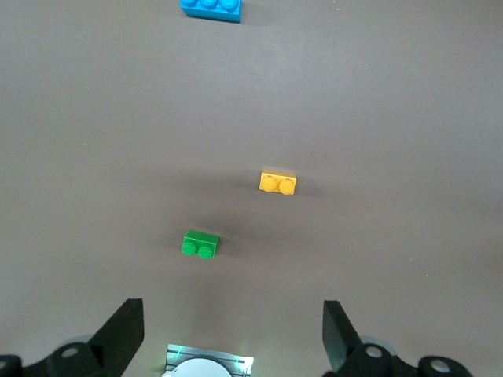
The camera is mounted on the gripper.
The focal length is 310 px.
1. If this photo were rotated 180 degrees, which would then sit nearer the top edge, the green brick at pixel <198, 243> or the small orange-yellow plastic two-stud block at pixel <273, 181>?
the green brick
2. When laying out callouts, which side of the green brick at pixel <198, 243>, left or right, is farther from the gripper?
left
